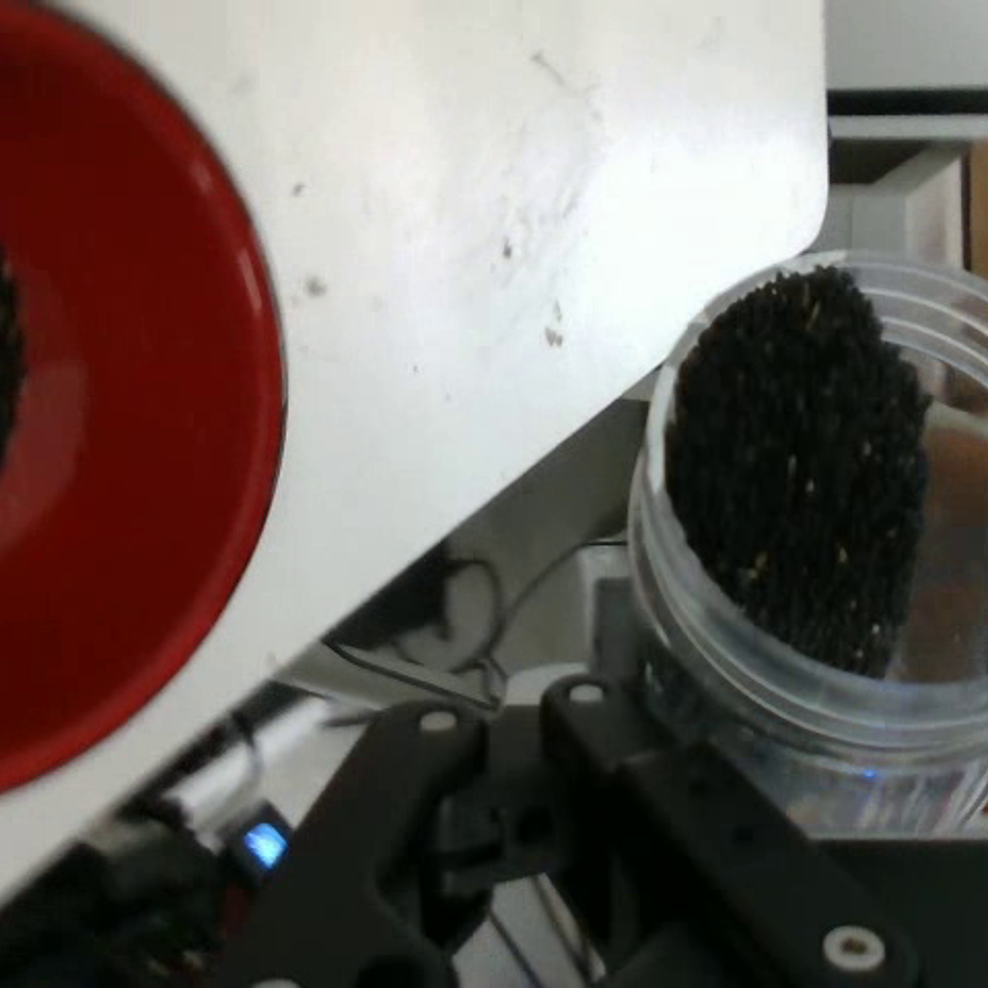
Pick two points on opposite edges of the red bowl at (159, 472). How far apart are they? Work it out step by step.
Physical span ≈ 14.0 cm
Edge pixels: (123, 54), (123, 723)
Apparent span = 723 − 54 = 669 px
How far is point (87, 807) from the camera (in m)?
0.341
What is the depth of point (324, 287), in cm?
38.9
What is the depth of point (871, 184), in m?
1.115
